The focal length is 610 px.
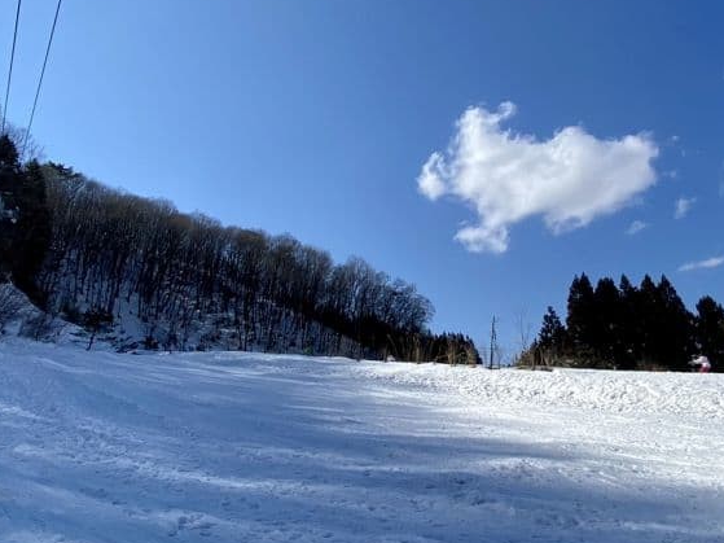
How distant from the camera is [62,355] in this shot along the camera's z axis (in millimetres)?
23844

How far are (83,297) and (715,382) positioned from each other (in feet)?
185

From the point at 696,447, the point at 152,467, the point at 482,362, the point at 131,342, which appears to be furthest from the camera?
the point at 131,342

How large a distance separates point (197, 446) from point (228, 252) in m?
66.2

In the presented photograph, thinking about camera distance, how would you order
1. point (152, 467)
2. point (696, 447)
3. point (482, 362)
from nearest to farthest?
point (152, 467)
point (696, 447)
point (482, 362)

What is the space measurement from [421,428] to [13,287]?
38.5 m

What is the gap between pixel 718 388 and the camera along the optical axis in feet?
57.1

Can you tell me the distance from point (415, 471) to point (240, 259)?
223 feet

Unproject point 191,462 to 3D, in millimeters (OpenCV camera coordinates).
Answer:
(-2495, 2833, 9732)

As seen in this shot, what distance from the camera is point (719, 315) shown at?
5982 cm

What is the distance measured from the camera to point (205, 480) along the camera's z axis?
8.70 m

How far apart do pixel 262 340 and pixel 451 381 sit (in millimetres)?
47316

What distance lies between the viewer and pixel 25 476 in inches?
326

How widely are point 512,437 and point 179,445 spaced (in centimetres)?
645

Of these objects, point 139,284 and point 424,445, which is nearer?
point 424,445

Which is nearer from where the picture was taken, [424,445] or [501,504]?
[501,504]

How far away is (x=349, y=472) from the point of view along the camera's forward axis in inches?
372

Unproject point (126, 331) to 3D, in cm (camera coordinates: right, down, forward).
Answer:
(-2072, 508, 5775)

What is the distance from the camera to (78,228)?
211 ft

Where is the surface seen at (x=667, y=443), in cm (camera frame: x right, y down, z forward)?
(613, 338, 1178)

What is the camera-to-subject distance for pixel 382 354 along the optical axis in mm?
69834

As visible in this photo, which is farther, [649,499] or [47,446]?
[47,446]

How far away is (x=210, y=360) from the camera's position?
29342mm
